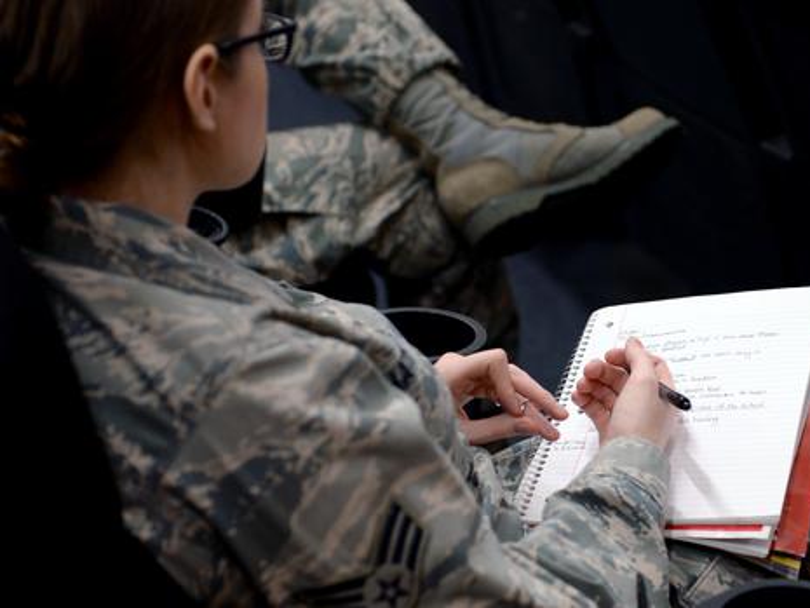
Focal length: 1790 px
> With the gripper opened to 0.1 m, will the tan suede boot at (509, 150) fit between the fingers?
No.
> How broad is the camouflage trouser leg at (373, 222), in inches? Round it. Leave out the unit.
8
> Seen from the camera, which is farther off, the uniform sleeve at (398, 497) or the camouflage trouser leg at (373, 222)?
camouflage trouser leg
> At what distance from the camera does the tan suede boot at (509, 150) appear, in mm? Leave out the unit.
2136
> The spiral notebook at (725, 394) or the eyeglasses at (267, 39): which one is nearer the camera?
eyeglasses
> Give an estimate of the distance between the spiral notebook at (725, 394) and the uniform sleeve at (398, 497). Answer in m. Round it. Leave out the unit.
0.37
